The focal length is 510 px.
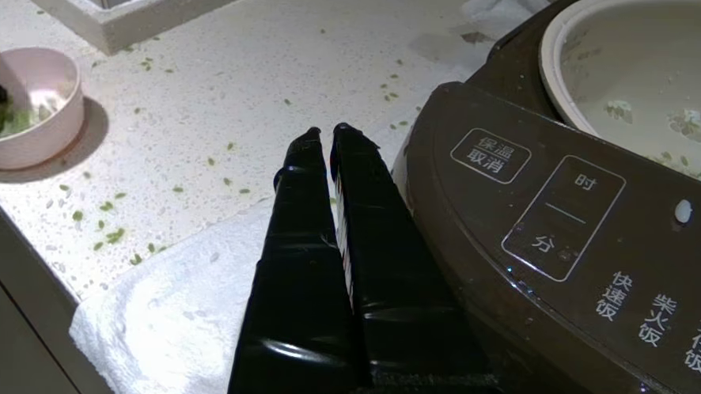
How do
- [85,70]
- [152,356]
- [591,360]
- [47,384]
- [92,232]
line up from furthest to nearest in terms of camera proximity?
[47,384] → [85,70] → [92,232] → [152,356] → [591,360]

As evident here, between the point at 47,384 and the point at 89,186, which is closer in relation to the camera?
the point at 89,186

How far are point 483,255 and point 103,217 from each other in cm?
31.9

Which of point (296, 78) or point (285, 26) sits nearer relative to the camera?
point (296, 78)

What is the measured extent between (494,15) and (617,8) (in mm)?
256

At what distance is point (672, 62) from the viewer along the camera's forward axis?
1.190ft

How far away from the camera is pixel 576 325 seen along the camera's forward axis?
137mm

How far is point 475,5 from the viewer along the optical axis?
566 mm

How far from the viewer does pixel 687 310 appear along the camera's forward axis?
0.458 feet

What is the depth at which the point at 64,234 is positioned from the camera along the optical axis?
0.361 metres

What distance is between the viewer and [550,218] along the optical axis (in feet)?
0.518

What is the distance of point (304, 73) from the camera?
528mm

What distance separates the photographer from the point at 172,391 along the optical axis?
29.4 cm

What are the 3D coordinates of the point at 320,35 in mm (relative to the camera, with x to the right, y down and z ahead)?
(-36, -185, 580)

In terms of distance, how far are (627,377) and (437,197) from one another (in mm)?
67

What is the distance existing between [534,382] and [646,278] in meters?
0.040

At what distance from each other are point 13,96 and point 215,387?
13.70 inches

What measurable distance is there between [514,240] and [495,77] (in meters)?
0.140

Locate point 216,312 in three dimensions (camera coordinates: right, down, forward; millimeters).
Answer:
(-88, 75, 328)

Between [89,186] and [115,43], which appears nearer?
[89,186]

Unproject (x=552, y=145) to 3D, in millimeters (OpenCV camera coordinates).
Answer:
(66, -17, 176)

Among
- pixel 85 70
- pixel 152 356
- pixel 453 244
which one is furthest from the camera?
pixel 85 70

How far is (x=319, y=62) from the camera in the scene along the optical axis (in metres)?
0.544
